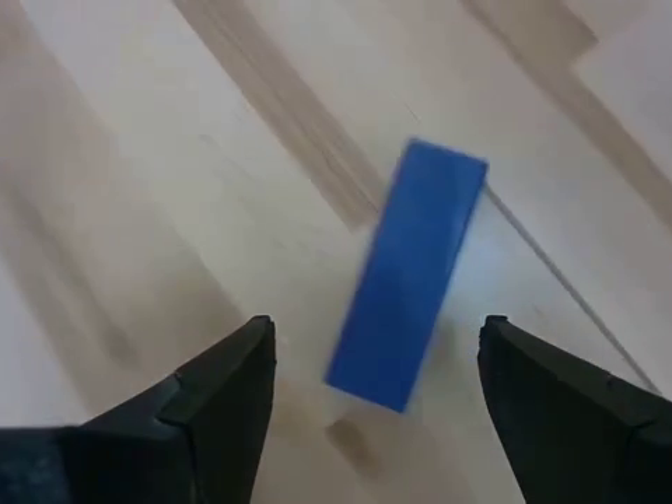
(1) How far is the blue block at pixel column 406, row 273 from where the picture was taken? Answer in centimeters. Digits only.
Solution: 14.3
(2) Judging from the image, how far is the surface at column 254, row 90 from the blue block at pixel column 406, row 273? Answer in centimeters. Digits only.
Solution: 8.2
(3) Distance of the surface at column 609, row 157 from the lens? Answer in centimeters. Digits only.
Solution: 14.3
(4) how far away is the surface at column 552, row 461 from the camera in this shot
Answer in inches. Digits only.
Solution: 2.9
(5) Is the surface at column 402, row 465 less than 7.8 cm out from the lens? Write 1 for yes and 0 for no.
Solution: 0
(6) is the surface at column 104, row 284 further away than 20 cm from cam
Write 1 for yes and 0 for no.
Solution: 0
